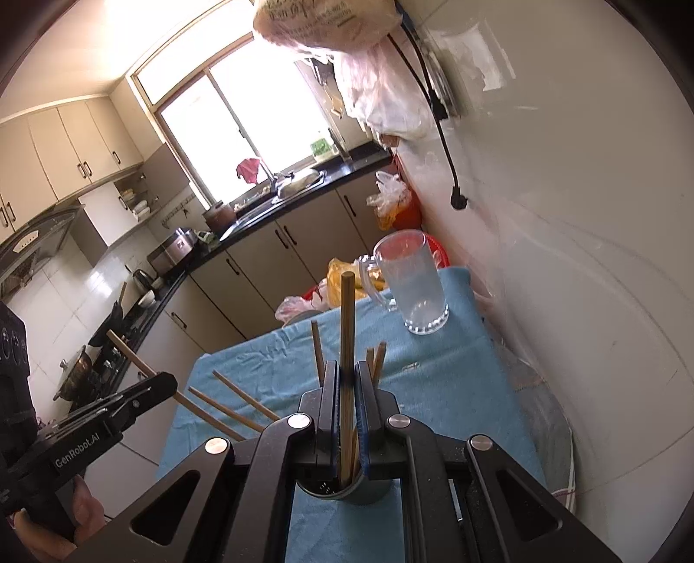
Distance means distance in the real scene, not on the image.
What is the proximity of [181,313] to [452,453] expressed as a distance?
1.63 m

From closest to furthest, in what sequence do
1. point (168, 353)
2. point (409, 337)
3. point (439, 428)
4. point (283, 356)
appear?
point (439, 428) → point (409, 337) → point (283, 356) → point (168, 353)

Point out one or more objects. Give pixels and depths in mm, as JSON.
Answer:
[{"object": "dark holder", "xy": [347, 492], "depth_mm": 196}]

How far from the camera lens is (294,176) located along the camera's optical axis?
1451 mm

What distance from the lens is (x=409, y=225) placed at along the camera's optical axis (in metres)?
1.17

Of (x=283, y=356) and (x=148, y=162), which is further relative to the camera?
(x=148, y=162)

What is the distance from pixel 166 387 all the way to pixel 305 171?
5.071ft

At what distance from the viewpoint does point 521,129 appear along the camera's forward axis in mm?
200

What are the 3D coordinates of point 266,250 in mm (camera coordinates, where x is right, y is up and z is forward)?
(-430, 281, 1464)

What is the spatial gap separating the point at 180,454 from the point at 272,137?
6.197ft

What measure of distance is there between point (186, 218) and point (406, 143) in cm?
179.4

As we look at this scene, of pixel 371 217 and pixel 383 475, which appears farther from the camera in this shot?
pixel 371 217

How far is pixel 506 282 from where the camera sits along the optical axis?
0.47m

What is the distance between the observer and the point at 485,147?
307 mm

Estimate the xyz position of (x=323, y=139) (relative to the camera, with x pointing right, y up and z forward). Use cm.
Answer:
(-12.2, 108.8, 156.7)

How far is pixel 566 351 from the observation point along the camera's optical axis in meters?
0.28

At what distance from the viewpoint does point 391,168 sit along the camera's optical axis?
46.59 inches

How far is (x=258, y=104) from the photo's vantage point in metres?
1.43
